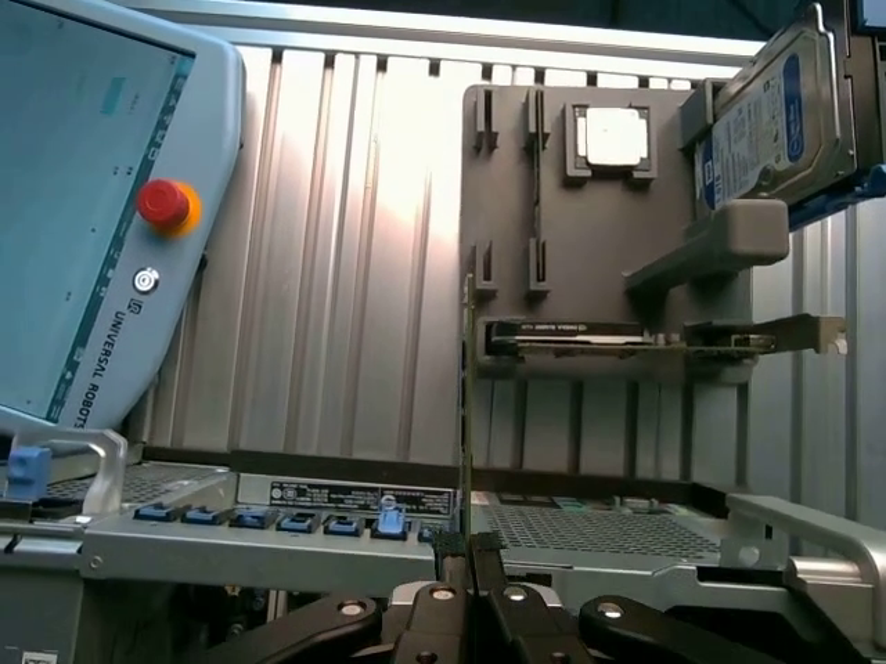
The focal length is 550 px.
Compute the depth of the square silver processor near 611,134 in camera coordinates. 15.1 inches or so.
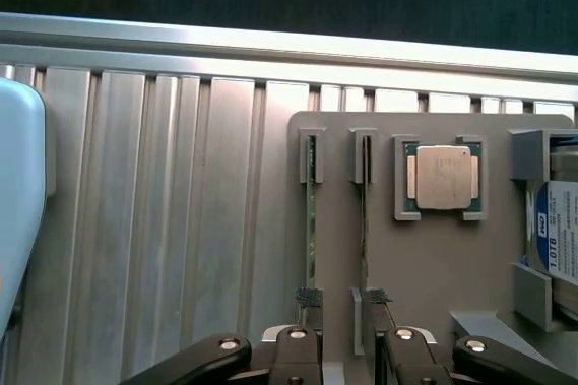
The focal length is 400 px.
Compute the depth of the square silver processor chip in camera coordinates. 10.7 inches or so.
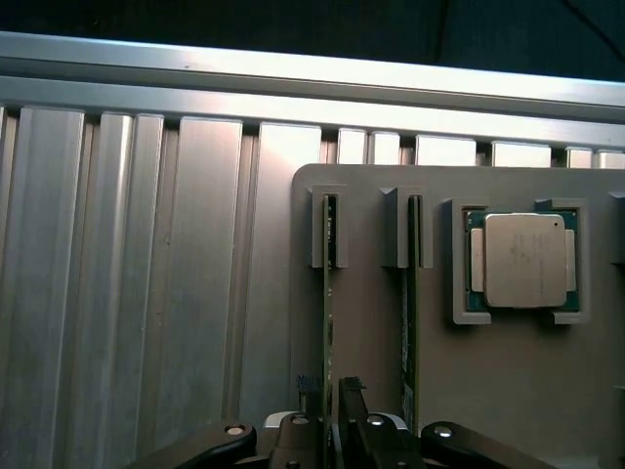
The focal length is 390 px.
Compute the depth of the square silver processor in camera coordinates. 6.8 inches or so.
